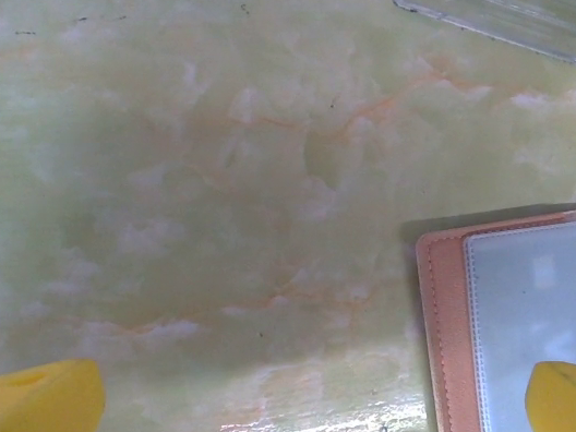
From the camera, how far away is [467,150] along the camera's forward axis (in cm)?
15.3

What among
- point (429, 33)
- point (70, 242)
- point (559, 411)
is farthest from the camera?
point (429, 33)

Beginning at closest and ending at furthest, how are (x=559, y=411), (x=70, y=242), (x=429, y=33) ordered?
1. (x=559, y=411)
2. (x=70, y=242)
3. (x=429, y=33)

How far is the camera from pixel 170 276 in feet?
0.448

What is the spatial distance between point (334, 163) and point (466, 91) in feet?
0.189

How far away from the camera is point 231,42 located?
0.469ft

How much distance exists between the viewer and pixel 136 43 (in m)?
0.138

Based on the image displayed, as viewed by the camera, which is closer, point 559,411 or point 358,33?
point 559,411

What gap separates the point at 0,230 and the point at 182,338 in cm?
6.3

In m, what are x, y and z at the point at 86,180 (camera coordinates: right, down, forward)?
(-0.062, -0.011, 0.134)

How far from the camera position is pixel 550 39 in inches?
6.30

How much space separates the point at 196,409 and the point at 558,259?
13.3 centimetres

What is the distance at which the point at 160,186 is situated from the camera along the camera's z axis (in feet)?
0.451

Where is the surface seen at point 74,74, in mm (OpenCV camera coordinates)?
(-66, -44, 135)

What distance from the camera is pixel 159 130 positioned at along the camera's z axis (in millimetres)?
138

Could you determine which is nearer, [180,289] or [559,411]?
[559,411]

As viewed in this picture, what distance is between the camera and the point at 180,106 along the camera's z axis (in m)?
0.139

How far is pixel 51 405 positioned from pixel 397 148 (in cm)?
12.2

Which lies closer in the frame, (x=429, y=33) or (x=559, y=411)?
(x=559, y=411)

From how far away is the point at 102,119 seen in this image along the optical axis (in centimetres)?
13.6

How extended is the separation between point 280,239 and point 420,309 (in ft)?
0.181

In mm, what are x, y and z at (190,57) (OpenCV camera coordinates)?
(-32, -51, 141)

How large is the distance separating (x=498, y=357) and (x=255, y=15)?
0.465 feet
